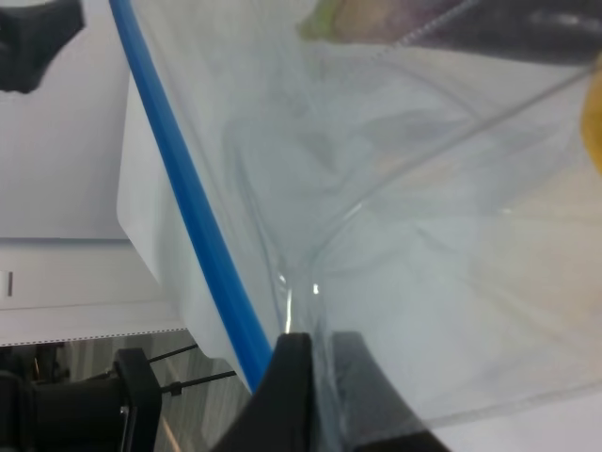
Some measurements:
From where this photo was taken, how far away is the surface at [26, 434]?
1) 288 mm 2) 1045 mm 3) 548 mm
3

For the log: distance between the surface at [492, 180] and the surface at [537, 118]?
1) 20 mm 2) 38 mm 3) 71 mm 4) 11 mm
2

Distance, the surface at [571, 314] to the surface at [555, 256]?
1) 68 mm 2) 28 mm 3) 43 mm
2

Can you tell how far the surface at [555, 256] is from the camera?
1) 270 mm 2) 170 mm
1

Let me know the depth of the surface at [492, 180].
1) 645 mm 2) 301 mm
2

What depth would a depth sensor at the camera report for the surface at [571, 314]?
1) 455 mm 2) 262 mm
2

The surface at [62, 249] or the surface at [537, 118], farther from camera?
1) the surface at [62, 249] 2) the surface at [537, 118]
1

